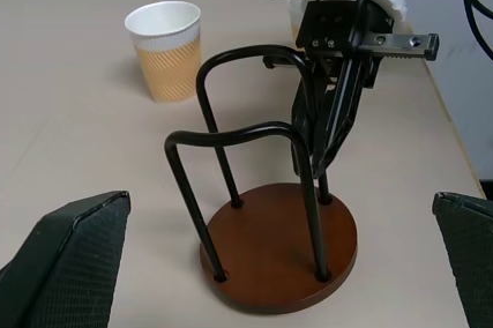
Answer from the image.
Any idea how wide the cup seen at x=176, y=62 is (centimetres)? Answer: 5.9 centimetres
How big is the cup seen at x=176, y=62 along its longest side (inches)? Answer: 3.8 inches
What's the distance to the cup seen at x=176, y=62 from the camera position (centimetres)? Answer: 42.1 centimetres
